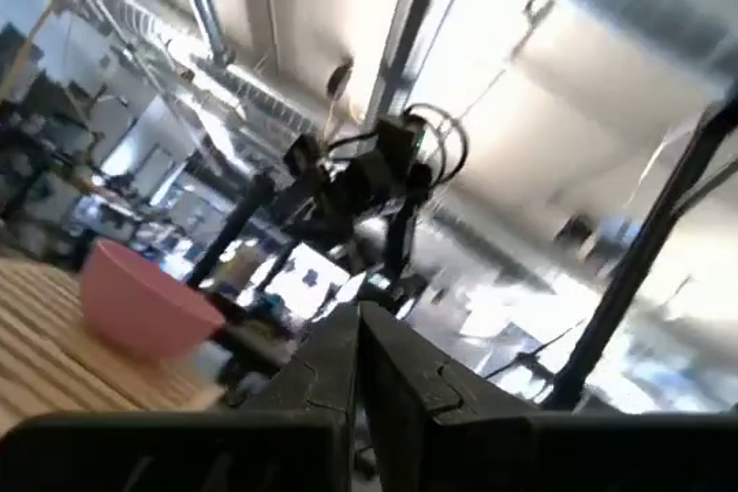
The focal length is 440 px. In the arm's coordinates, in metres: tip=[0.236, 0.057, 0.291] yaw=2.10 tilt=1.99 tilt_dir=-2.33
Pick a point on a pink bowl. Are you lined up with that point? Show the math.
Pink bowl: pixel (146, 312)
Spot straight below the gripper: below the image
Gap right in the image ≈ -0.141 m
Gap up in the image ≈ 0.283 m
Image right, in the arm's axes = (cos(yaw), sin(yaw)) = (cos(2.10), sin(2.10)) = (-0.505, 0.863)
Image up, in the arm's axes = (-sin(yaw), cos(yaw)) = (-0.863, -0.505)
Move = gap right * image right + gap up * image up = -0.141 * (-0.505, 0.863) + 0.283 * (-0.863, -0.505) = (-0.173, -0.265) m
Goal = tip + move = (0.236, 0.057) + (-0.173, -0.265) = (0.063, -0.208) m
Distance to move = sqrt((-0.173)^2 + (-0.265)^2) = 0.316 m
Lined up (within 0.02 m)? 0.316 >= 0.02, so no
